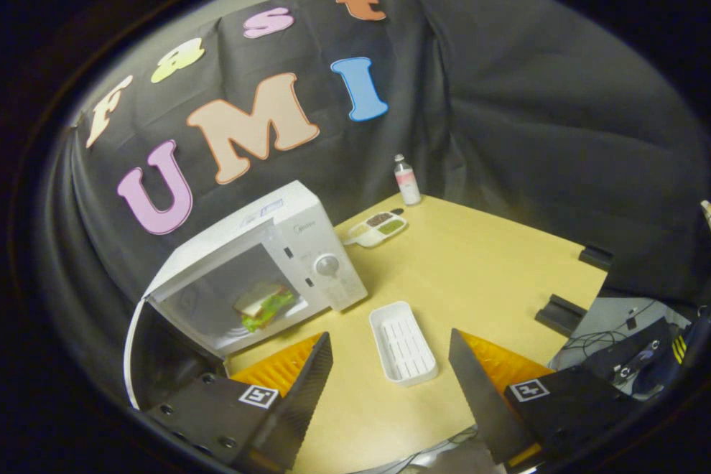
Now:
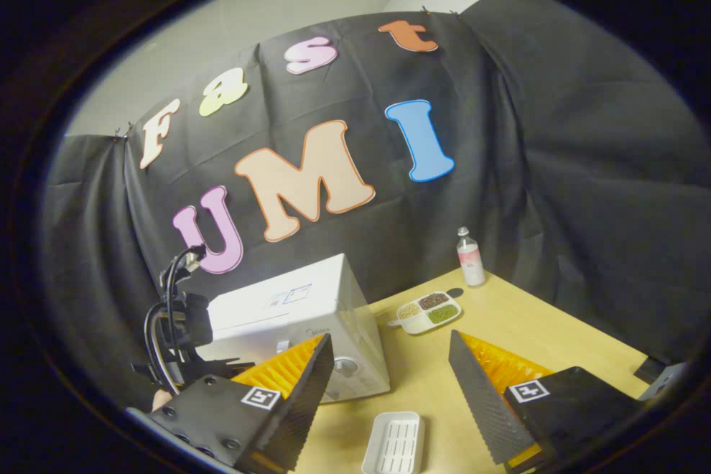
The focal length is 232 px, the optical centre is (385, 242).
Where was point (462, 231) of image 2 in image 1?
[398, 157]
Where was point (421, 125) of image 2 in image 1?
[361, 76]
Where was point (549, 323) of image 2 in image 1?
[486, 224]
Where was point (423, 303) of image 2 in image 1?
[371, 222]
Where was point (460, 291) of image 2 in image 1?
[401, 210]
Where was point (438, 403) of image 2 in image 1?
[416, 299]
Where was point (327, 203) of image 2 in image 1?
[275, 142]
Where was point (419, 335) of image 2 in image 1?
[375, 247]
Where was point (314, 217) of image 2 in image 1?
[263, 155]
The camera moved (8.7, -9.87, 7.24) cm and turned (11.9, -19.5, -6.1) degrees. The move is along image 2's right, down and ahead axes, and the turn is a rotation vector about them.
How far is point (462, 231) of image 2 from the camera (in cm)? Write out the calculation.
Match in image 1: (398, 157)
Lens distortion: too large to triangulate
Depth by eye: about 57.3 cm
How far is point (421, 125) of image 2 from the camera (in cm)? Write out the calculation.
Match in image 1: (361, 76)
Lens distortion: too large to triangulate
Depth by eye: about 61.3 cm
